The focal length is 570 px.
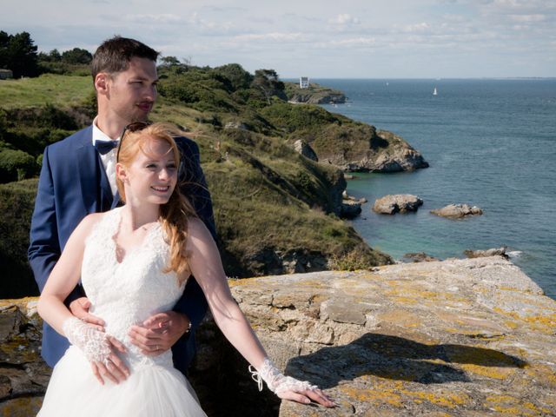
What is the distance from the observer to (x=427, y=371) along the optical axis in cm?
259

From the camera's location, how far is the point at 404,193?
4991 centimetres

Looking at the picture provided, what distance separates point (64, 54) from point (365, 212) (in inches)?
1480

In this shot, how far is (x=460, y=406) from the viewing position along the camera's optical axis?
7.53 ft

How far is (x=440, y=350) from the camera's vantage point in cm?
282

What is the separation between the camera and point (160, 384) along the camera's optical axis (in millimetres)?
2176

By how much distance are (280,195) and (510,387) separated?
28883mm

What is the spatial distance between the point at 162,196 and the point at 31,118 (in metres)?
30.2

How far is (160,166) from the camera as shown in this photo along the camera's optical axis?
2254 millimetres

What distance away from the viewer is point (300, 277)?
13.3ft

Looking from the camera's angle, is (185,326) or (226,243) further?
(226,243)

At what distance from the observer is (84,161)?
8.45 feet

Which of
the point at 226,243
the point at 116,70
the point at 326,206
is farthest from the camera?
the point at 326,206

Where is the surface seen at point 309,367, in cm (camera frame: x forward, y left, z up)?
(255, -14, -72)

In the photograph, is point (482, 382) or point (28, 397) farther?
point (28, 397)

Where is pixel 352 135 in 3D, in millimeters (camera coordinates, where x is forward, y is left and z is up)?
(65000, -8537, 8437)

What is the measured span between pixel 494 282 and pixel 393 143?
6385 centimetres

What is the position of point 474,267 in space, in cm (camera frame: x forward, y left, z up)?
(419, -146, -43)

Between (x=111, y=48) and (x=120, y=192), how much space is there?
722 mm

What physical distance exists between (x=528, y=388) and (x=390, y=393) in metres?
0.65

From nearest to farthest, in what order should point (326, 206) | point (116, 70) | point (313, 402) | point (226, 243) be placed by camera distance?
point (313, 402) < point (116, 70) < point (226, 243) < point (326, 206)

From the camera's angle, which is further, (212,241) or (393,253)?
(393,253)

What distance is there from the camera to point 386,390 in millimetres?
2387
